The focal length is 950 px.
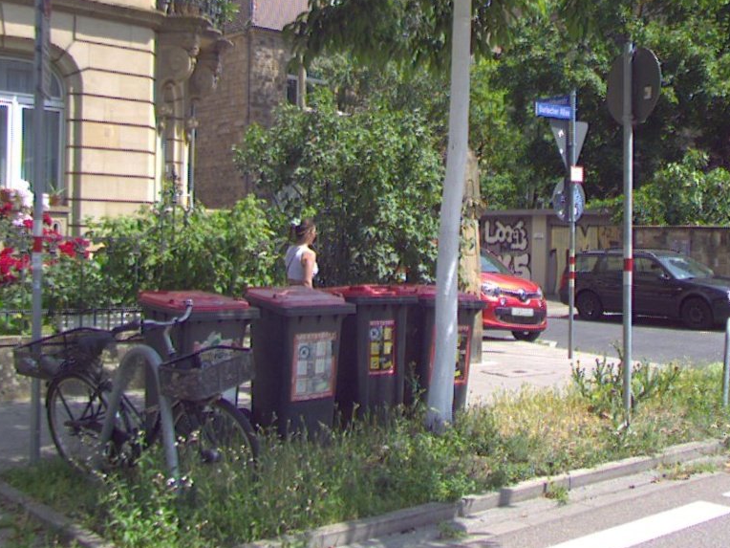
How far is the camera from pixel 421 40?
7541 millimetres

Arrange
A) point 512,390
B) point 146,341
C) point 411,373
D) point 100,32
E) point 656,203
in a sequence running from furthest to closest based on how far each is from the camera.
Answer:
point 656,203 > point 100,32 > point 512,390 > point 411,373 > point 146,341

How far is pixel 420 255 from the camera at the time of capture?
11.3m

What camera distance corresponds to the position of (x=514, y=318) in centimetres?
1493

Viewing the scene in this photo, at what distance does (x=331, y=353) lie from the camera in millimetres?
6476

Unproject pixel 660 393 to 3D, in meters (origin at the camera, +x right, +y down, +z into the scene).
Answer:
(2.77, 1.08, 8.95)

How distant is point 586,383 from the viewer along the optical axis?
897 cm

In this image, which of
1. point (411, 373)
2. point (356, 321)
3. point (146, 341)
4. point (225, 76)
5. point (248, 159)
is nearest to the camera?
point (146, 341)

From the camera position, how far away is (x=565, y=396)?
8.38 metres

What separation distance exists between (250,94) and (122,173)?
2310 centimetres

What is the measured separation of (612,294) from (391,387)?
13.7m

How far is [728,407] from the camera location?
8539 millimetres

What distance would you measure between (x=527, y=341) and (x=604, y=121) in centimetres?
1516

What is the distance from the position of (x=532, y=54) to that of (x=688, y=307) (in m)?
13.8

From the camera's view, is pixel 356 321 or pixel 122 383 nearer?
pixel 122 383

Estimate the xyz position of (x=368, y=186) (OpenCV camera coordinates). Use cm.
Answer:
(3, -92, 1042)

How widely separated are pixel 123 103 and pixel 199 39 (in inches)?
67.0

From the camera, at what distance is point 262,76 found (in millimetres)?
37270

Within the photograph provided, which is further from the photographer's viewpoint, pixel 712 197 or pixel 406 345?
pixel 712 197

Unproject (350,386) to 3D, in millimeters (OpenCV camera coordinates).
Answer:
(-113, 791, 6936)

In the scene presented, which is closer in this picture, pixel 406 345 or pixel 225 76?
pixel 406 345

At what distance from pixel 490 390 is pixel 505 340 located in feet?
20.0

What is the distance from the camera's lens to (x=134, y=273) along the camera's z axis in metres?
9.66
